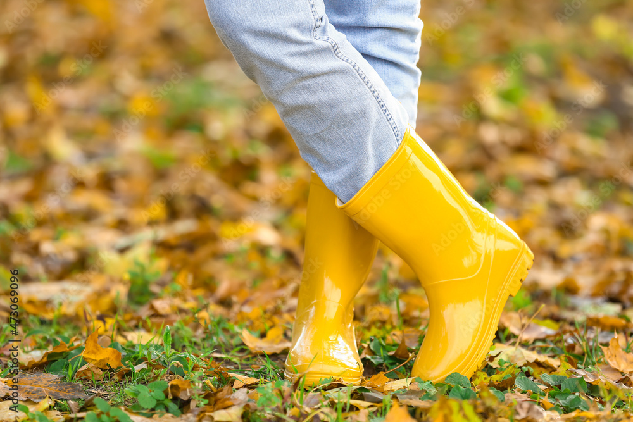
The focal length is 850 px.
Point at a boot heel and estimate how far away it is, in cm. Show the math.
Pixel: (521, 270)
Edge pixels: (511, 295), (529, 248)
Apparent span = √((529 − 511)² + (295 − 248)²) = 50 px
True span ≈ 7.0 cm
Depth = focal length × true span / apparent span = 850 × 7.0 / 50 = 119.0 cm
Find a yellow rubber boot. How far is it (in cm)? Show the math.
Pixel: (444, 254)
Edge pixels: (404, 136), (485, 355)
Apparent span = √((485 − 404)² + (355 − 136)²) = 233 px
True span ≈ 30.8 cm
Depth = focal length × true span / apparent span = 850 × 30.8 / 233 = 112.4 cm
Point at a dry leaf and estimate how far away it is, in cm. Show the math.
Pixel: (48, 387)
Edge pixels: (18, 383), (88, 396)
Apparent span = √((88 − 18)² + (396 − 383)²) = 71 px
True span ≈ 9.0 cm
Depth = focal length × true span / apparent span = 850 × 9.0 / 71 = 107.7 cm
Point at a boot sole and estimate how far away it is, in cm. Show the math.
Pixel: (498, 308)
Edge pixels: (465, 375), (530, 250)
Apparent span = √((530 − 465)² + (375 − 250)²) = 141 px
True span ≈ 19.3 cm
Depth = focal length × true span / apparent span = 850 × 19.3 / 141 = 116.3 cm
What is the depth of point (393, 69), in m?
1.159
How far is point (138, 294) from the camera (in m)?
1.533
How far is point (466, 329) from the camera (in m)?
1.130
